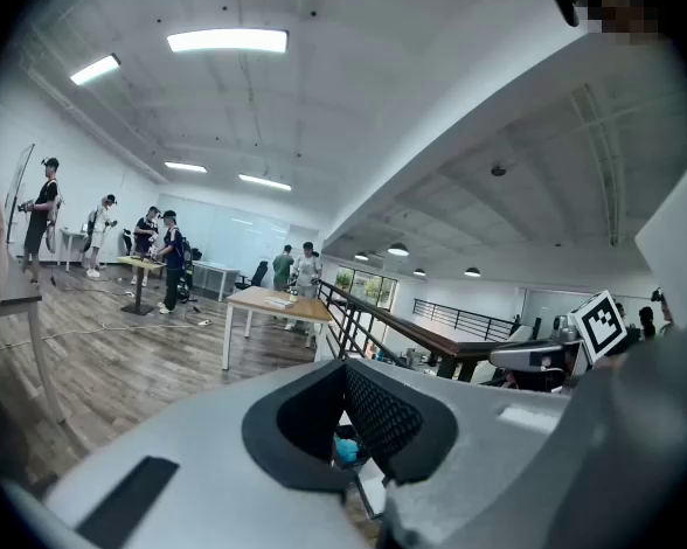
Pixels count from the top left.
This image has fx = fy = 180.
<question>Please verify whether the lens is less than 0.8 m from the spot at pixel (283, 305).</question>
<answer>No</answer>
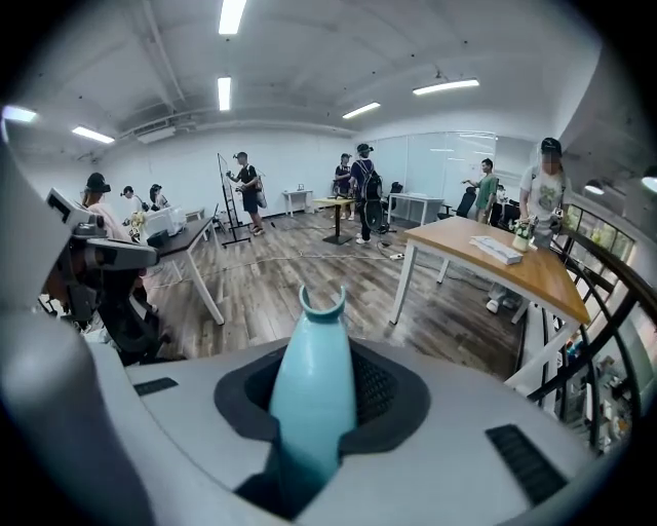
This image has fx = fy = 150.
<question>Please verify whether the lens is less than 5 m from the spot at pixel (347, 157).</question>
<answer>Yes</answer>
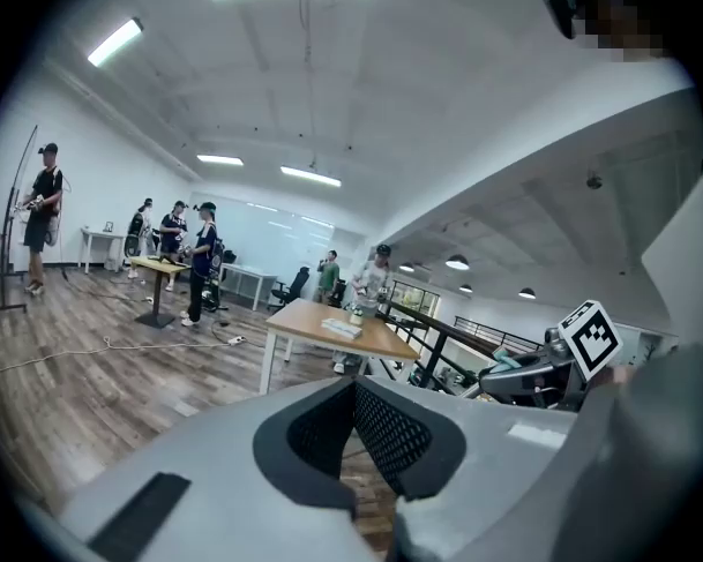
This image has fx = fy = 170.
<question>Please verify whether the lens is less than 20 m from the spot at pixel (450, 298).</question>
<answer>Yes</answer>
